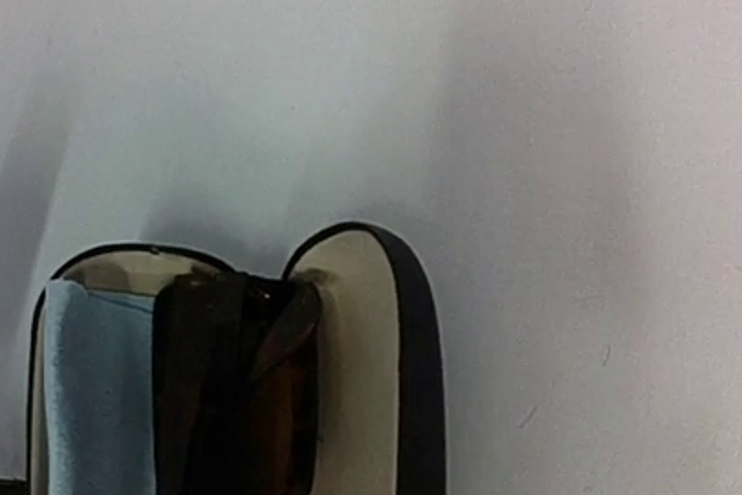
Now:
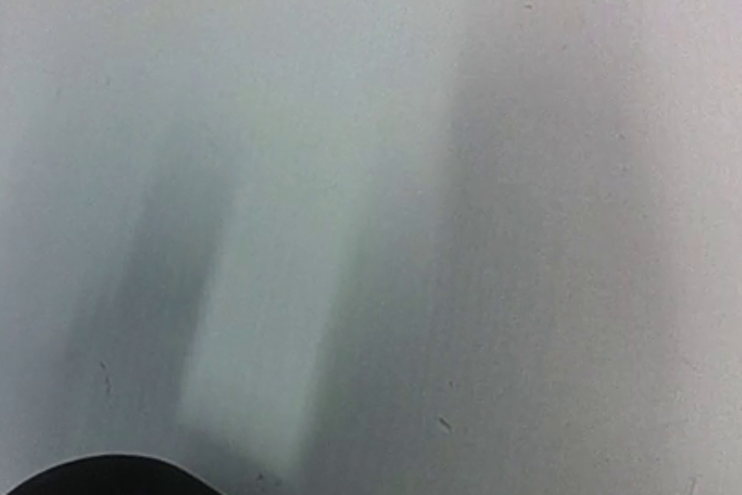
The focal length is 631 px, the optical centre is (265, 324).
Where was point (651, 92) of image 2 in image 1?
[561, 30]
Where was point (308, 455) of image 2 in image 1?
hidden
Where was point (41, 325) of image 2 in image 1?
[28, 243]
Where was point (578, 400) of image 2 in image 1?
[492, 284]
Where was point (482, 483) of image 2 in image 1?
hidden
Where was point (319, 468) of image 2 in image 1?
hidden
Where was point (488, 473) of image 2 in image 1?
hidden
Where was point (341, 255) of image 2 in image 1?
[291, 169]
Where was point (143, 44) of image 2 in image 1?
out of view
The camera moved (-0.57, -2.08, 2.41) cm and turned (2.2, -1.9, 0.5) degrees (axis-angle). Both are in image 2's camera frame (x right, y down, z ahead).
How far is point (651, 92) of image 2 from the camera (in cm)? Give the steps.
Match in image 1: (561, 30)
Lens distortion: too large to triangulate
Estimated depth: about 12.2 cm
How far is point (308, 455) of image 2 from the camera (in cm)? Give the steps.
Match in image 1: hidden, so can't triangulate
Estimated depth: about 14.9 cm
